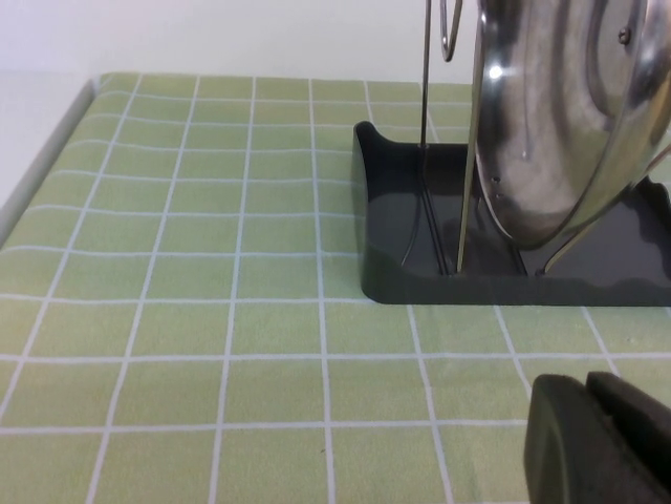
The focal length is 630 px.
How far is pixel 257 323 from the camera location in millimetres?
347

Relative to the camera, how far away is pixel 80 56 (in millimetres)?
569

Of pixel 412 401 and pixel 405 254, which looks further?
pixel 405 254

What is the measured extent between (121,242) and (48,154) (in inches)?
5.23

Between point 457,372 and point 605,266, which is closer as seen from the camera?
point 457,372

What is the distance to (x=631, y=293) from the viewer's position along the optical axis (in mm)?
361

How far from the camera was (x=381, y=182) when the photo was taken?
0.463 m

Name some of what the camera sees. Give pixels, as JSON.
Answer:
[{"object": "lid", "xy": [556, 116]}]

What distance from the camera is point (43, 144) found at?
482 millimetres

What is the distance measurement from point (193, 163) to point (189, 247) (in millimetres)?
101

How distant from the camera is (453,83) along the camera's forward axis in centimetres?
58.5

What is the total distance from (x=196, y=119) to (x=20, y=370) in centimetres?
27.3

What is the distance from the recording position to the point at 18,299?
35.5 cm

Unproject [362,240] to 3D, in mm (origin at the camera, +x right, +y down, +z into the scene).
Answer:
(16, -9, 394)

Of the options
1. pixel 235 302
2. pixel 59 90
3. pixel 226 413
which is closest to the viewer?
pixel 226 413

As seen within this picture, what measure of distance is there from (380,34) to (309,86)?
7.8 cm

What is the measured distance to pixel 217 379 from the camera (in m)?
0.316

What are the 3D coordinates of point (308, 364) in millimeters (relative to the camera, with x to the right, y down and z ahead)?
(-15, 57, 325)
